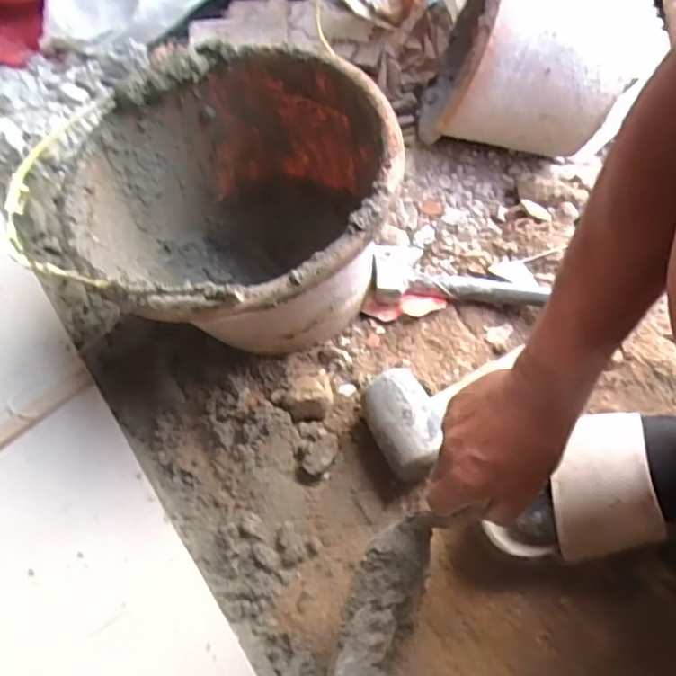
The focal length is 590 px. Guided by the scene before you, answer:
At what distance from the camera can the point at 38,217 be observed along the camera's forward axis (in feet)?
2.307

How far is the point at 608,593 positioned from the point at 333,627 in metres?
0.213

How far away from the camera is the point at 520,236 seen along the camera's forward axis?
675mm

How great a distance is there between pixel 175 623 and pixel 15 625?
0.118 m

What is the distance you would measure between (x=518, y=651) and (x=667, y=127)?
0.374 m

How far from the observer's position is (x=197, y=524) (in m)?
0.499

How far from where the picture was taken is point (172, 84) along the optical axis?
1.708ft

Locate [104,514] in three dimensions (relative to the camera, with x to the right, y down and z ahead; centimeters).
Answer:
(-18.9, 14.3, 48.1)

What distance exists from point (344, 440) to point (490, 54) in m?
0.426

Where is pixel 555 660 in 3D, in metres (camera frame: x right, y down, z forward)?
(0.161, 0.238, 0.438)

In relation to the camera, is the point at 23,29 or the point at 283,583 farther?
the point at 23,29

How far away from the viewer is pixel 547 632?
44.9cm

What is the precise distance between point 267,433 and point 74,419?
0.563 feet

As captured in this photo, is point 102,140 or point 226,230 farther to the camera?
point 226,230

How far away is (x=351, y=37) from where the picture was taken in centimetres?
83.7

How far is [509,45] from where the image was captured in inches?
24.42

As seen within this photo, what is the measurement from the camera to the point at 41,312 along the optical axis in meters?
0.591

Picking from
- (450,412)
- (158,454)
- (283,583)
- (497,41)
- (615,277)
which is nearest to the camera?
(615,277)

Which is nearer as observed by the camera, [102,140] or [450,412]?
[450,412]

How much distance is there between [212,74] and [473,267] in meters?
0.332

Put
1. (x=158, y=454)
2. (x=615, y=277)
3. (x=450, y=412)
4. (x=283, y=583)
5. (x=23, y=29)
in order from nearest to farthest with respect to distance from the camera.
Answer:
(x=615, y=277) → (x=450, y=412) → (x=283, y=583) → (x=158, y=454) → (x=23, y=29)

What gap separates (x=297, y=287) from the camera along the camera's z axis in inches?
16.83

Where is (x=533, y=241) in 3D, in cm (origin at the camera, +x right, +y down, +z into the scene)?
(22.1, -10.9, 67.1)
